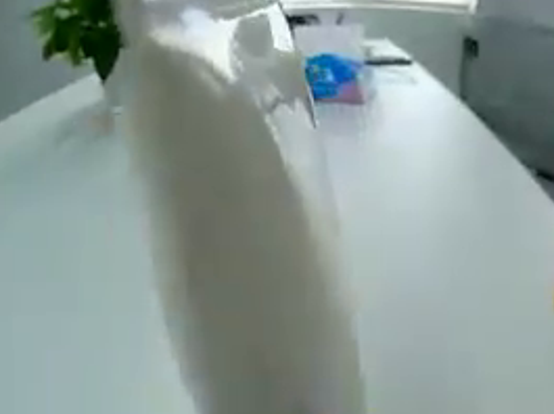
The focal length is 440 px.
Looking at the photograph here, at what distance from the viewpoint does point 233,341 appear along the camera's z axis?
58 mm

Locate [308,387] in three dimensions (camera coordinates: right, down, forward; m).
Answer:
(0.005, 0.027, 0.062)

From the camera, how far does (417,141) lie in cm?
54.3

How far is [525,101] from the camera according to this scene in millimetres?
1206

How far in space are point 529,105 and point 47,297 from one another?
137.2cm

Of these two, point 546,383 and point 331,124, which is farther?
point 331,124

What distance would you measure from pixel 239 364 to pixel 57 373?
0.236m

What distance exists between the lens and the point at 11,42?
6.828 ft

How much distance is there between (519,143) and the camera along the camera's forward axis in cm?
126.1

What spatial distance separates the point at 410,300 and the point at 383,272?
0.034m

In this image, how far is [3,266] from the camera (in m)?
0.362

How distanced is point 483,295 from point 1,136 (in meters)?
1.034

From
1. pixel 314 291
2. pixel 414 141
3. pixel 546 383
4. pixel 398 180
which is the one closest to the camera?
pixel 314 291

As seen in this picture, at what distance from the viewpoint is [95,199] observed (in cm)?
46.4

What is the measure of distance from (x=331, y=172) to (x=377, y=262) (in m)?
0.171

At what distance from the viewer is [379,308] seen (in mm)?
269

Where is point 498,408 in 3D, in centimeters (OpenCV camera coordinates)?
(11.5, 9.9, 19.0)

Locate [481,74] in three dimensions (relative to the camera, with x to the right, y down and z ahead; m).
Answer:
(0.643, -0.453, 1.278)

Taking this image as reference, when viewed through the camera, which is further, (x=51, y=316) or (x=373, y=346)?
(x=51, y=316)

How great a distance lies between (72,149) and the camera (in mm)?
664

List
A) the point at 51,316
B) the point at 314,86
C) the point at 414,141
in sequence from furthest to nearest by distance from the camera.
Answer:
1. the point at 314,86
2. the point at 414,141
3. the point at 51,316

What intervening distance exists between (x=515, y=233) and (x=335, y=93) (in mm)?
438
